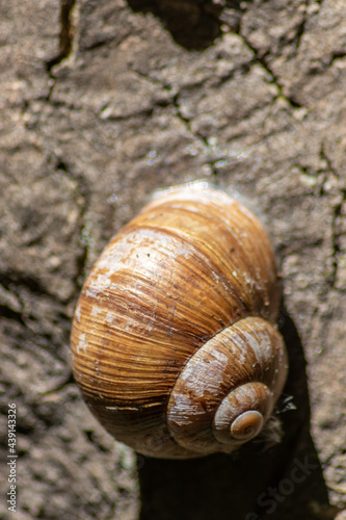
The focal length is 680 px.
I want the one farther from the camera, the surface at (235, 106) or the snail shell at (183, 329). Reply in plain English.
The surface at (235, 106) is further.
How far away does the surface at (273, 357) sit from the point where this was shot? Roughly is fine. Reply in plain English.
0.11 m.
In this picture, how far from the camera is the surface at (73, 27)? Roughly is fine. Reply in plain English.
It's roughly 0.13 m from the lens.
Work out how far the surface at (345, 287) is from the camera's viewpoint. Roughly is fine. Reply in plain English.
The surface at (345, 287) sits about 0.12 m away.
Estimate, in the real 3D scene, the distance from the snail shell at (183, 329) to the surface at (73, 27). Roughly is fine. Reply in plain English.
Straight line: 0.06 m.
